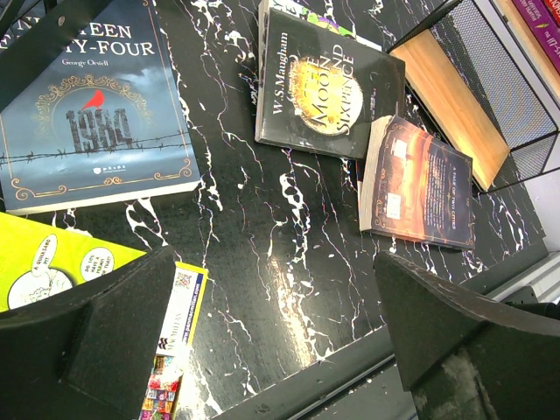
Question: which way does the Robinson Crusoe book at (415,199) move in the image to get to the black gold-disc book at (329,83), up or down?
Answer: Up.

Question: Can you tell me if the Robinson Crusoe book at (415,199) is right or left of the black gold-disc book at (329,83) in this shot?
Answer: Right.

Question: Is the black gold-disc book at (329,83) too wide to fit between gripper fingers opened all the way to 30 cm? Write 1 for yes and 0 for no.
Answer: 0

